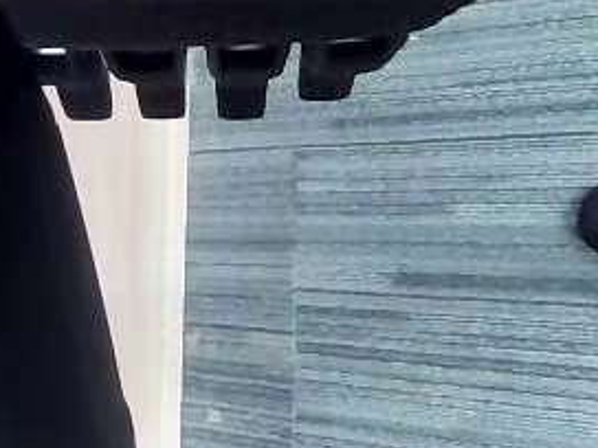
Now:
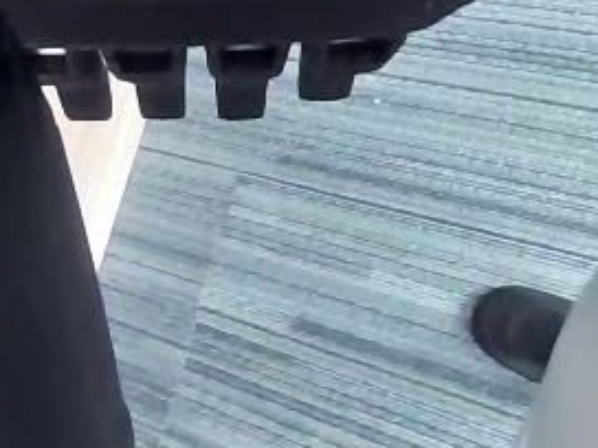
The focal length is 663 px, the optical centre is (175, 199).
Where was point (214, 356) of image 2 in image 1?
[323, 333]
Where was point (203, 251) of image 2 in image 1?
[282, 234]
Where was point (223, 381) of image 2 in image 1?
[339, 354]
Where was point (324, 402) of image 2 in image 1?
[449, 348]
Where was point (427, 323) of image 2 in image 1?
[533, 242]
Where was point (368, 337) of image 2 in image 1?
[474, 271]
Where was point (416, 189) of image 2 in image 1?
[481, 113]
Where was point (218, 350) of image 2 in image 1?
[326, 325]
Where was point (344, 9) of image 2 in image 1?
on the gripper
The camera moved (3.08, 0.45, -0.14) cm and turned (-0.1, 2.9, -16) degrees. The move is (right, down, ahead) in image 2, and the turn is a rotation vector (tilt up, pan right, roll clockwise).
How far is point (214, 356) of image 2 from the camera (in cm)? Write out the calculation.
Same point in image 1: (323, 333)
Lens distortion: small
Corrected for the turn = (323, 333) rotated by (0.1, -2.9, 16) degrees = (247, 361)
Shift in x = 247 - 214 = 33 px
Pixels from centre = 247 - 175 = 72 px
Depth = (focal length * move right - pixels from centre * move ahead) / shift = (663 * 3.08 - 72 * (-0.14)) / 33 = (2042.04 - (-10.08)) / 33 = 2052.12 / 33 = 62.2 cm
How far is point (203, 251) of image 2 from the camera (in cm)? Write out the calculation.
Same point in image 1: (282, 234)
Lens distortion: small
Corrected for the turn = (282, 234) rotated by (0.1, -2.9, 16) degrees = (235, 256)
Shift in x = 235 - 203 = 32 px
Pixels from centre = 235 - 175 = 60 px
Depth = (focal length * move right - pixels from centre * move ahead) / shift = (663 * 3.08 - 60 * (-0.14)) / 32 = (2042.04 - (-8.4)) / 32 = 2050.44 / 32 = 64.1 cm
